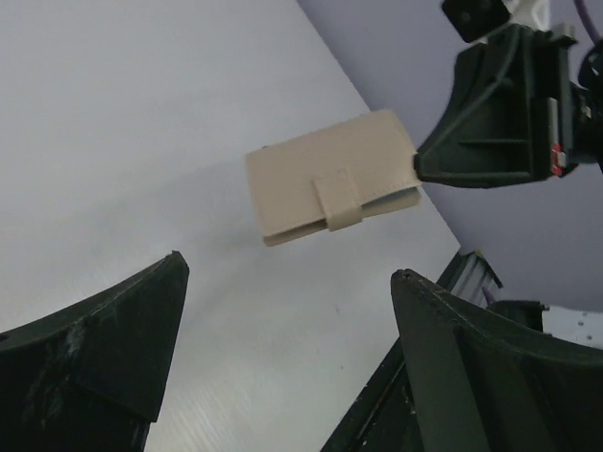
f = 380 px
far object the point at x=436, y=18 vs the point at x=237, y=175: the point at x=436, y=18
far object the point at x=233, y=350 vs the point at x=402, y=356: the point at x=402, y=356
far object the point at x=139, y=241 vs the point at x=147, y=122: the point at x=147, y=122
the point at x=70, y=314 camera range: 3.7 inches
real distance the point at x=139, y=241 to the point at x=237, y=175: 6.0 inches
